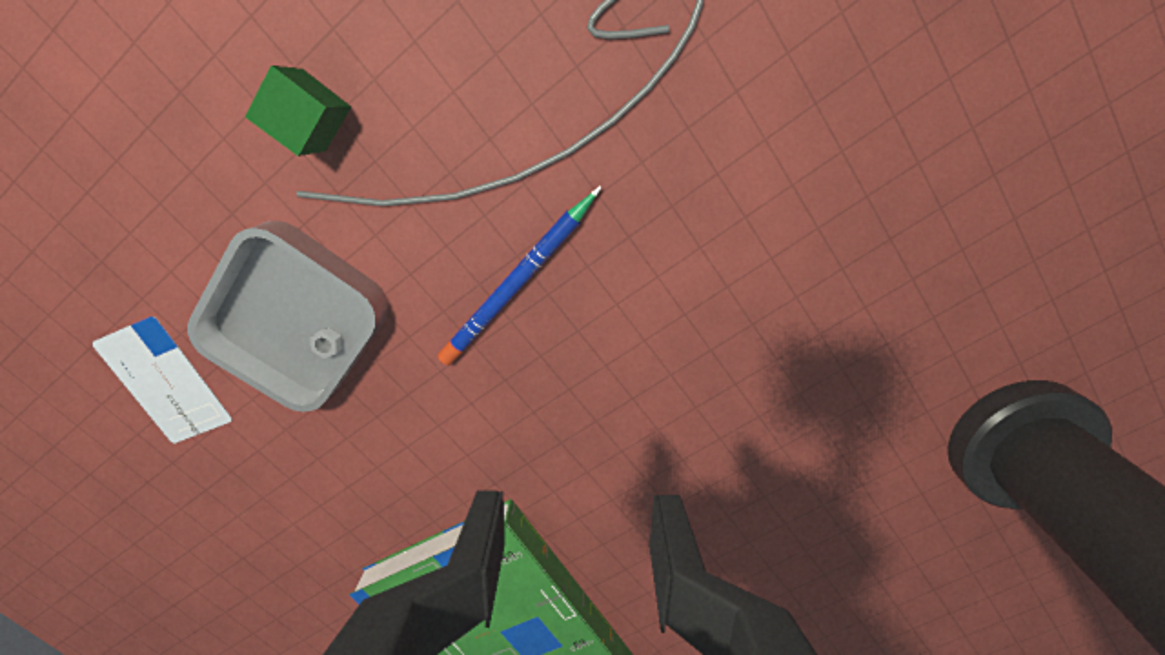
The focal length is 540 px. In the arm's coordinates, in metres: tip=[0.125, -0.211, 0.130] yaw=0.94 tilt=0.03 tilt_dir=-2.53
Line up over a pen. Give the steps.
Pen: pixel (516, 279)
Going straight down, the gripper lands at: (592, 288)
Error right in the picture ~ -0.045 m
Error up in the picture ~ 0.008 m
Picture right, in the arm's axes = (cos(yaw), sin(yaw)) = (cos(0.94), sin(0.94)) = (0.590, 0.808)
Picture up, in the arm's axes = (-sin(yaw), cos(yaw)) = (-0.808, 0.590)
Move = error right * picture right + error up * picture up = -0.045 * (0.590, 0.808) + 0.008 * (-0.808, 0.590) = (-0.033, -0.032) m
New position = tip + move = (0.125, -0.211) + (-0.033, -0.032) = (0.092, -0.243) m
Distance to move = sqrt((-0.033)**2 + (-0.032)**2) = 0.046 m
Already lined up (within 0.02 m)? 0.046 >= 0.02, so no
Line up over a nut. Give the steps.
Nut: pixel (321, 346)
Going straight down, the gripper lands at: (592, 288)
Error right in the picture ~ -0.174 m
Error up in the picture ~ -0.043 m
Picture right, in the arm's axes = (cos(yaw), sin(yaw)) = (cos(0.94), sin(0.94)) = (0.590, 0.808)
Picture up, in the arm's axes = (-sin(yaw), cos(yaw)) = (-0.808, 0.590)
Move = error right * picture right + error up * picture up = -0.174 * (0.590, 0.808) + (-0.043) * (-0.808, 0.590) = (-0.068, -0.166) m
New position = tip + move = (0.125, -0.211) + (-0.068, -0.166) = (0.057, -0.377) m
Distance to move = sqrt((-0.068)**2 + (-0.166)**2) = 0.179 m
Already lined up (within 0.02 m)? 0.179 >= 0.02, so no
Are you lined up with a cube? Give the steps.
Cube: pixel (297, 110)
Going straight down, the gripper lands at: (592, 288)
Error right in the picture ~ -0.151 m
Error up in the picture ~ 0.099 m
Picture right, in the arm's axes = (cos(yaw), sin(yaw)) = (cos(0.94), sin(0.94)) = (0.590, 0.808)
Picture up, in the arm's axes = (-sin(yaw), cos(yaw)) = (-0.808, 0.590)
Move = error right * picture right + error up * picture up = -0.151 * (0.590, 0.808) + 0.099 * (-0.808, 0.590) = (-0.169, -0.064) m
New position = tip + move = (0.125, -0.211) + (-0.169, -0.064) = (-0.044, -0.275) m
Distance to move = sqrt((-0.169)**2 + (-0.064)**2) = 0.181 m
Lined up (within 0.02 m)? 0.181 >= 0.02, so no
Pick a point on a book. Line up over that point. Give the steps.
Book: pixel (525, 595)
Going straight down, the gripper lands at: (592, 288)
Error right in the picture ~ -0.043 m
Error up in the picture ~ -0.233 m
Picture right, in the arm's axes = (cos(yaw), sin(yaw)) = (cos(0.94), sin(0.94)) = (0.590, 0.808)
Picture up, in the arm's axes = (-sin(yaw), cos(yaw)) = (-0.808, 0.590)
Move = error right * picture right + error up * picture up = -0.043 * (0.590, 0.808) + (-0.233) * (-0.808, 0.590) = (0.163, -0.172) m
New position = tip + move = (0.125, -0.211) + (0.163, -0.172) = (0.288, -0.383) m
Distance to move = sqrt(0.163**2 + (-0.172)**2) = 0.237 m
Already lined up (within 0.02 m)? 0.237 >= 0.02, so no
